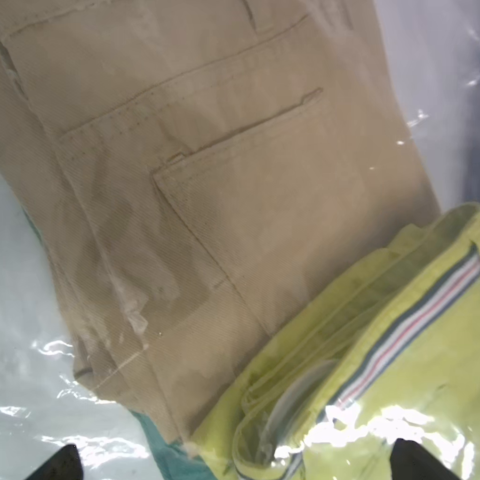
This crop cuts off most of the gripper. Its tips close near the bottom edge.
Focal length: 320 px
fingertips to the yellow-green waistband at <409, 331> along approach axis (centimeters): 8.2
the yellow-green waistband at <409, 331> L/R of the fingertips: right
